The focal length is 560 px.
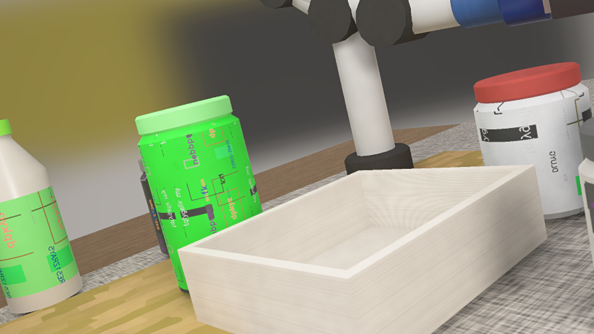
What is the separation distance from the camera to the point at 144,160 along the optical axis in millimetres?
411

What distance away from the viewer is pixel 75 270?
0.518 metres

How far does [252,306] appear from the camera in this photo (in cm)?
32.2

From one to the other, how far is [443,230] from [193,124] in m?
0.190

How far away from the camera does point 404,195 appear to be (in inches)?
17.65

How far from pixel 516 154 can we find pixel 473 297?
0.438ft

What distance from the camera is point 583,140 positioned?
246 millimetres

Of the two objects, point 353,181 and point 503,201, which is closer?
point 503,201

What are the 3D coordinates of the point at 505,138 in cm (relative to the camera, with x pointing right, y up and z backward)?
(15.1, 2.1, -40.7)

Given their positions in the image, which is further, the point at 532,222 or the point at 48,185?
the point at 48,185

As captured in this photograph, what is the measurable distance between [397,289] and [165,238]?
0.212 m

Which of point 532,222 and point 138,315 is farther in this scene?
point 138,315

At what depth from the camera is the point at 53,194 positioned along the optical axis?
0.513 m

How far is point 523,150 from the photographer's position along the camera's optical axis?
401 mm

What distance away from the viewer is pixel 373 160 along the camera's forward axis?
63.1cm

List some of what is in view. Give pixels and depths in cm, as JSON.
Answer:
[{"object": "jar", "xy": [537, 129], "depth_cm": 39.4}, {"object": "bin", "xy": [355, 231], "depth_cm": 47.3}]

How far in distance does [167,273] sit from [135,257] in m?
0.107

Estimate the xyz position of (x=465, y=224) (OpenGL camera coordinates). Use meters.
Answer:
(0.094, -0.032, -0.315)
